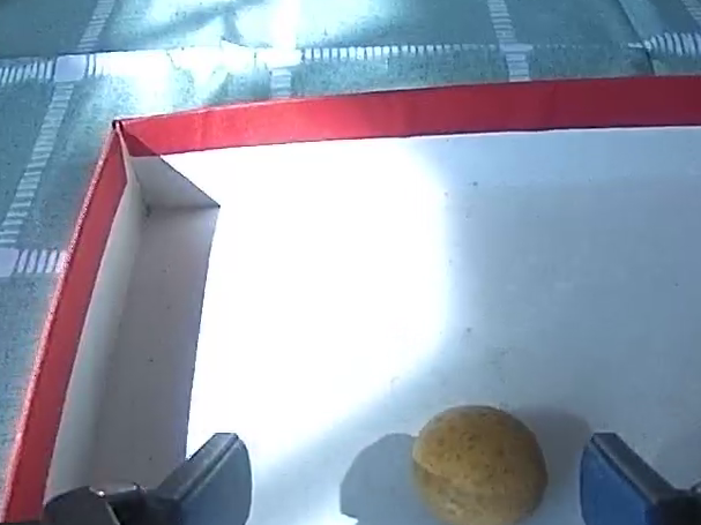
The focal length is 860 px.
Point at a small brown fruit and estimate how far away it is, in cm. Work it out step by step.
Pixel: (478, 470)
Edge pixels: (411, 470), (546, 470)
Span in the image = 546 − 411 = 135 px
Actual span ≈ 2.9 cm
Depth = focal length × actual span / span in the image = 860 × 2.9 / 135 = 18.5 cm
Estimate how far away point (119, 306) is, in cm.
23.2
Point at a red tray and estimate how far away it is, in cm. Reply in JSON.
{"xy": [62, 315], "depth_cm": 19.7}
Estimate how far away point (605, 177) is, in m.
0.27
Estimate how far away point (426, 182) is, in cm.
26.6
